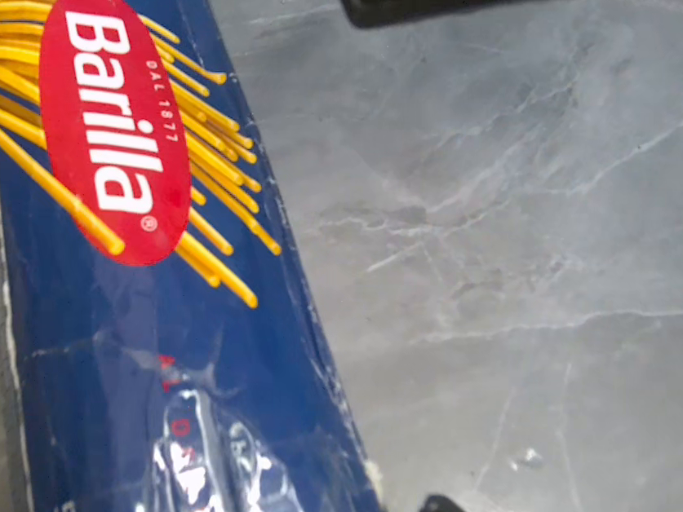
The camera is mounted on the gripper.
1. More than 6 centimeters between the camera and point (x=398, y=450)? Reply YES or NO.
YES
2. Farther one, point (x=73, y=68) or point (x=95, y=456)?
point (x=73, y=68)
3. How far into the scene is point (x=484, y=189), counting from the camera?
19.0 centimeters
4. In terms of distance from the camera, does point (x=476, y=240) exceed point (x=191, y=96)? Reply YES or NO.
YES
5. dist point (x=484, y=189) to point (x=73, y=68)?
12.7 centimeters
